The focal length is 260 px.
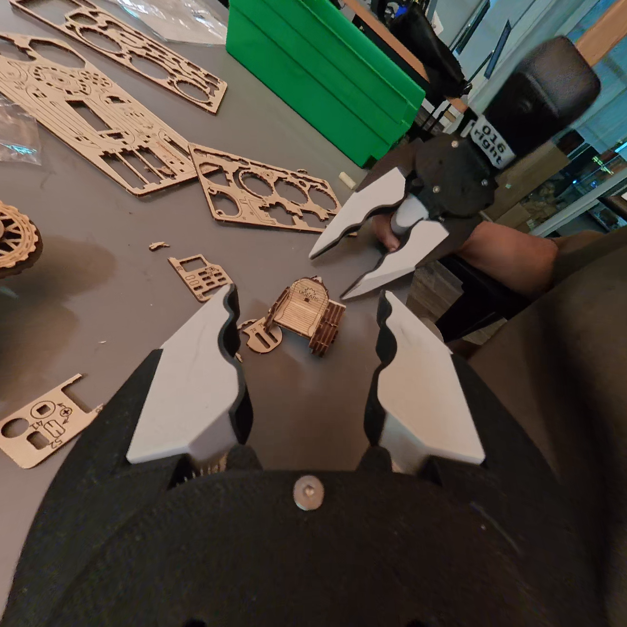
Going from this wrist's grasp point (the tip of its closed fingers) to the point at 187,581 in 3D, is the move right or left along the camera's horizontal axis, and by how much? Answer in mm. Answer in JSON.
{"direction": "left", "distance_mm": 19}

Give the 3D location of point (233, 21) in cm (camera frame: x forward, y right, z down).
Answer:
(36.1, -11.0, -40.1)

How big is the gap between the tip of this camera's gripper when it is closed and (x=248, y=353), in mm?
60

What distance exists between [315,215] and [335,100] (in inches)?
8.38

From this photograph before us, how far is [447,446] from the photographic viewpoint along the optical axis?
2.44 inches

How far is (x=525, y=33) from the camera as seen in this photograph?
4.290 metres

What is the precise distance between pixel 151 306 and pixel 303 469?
12.9 centimetres

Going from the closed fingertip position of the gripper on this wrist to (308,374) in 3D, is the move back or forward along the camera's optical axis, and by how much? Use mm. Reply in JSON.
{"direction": "forward", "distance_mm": 30}

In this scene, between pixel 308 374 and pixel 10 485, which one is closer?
pixel 10 485

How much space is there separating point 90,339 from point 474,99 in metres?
6.152

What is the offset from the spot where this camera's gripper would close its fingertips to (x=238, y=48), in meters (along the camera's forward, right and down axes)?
(0.227, -0.108, -0.368)

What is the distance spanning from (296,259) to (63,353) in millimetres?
166

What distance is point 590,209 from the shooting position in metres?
3.937

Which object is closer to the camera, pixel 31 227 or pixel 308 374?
pixel 31 227

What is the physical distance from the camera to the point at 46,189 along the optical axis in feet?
0.516

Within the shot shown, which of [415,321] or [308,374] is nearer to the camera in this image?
[415,321]

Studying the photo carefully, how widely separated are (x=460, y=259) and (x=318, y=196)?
0.225 meters

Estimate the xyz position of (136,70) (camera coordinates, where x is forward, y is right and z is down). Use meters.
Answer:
(0.255, -0.171, -0.236)

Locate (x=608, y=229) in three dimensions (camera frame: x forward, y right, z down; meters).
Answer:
(3.847, 4.310, -1.225)

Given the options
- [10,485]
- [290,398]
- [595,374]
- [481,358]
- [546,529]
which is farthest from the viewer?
[481,358]

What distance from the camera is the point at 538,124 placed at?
0.503 feet

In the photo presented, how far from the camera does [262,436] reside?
148 mm

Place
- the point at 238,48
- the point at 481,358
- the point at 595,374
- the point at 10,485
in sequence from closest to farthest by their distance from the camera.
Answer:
the point at 10,485 → the point at 595,374 → the point at 481,358 → the point at 238,48

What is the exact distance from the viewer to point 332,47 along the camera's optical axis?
333mm

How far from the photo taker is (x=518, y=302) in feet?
1.229

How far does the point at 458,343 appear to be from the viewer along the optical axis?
336mm

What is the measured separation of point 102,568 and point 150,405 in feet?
0.115
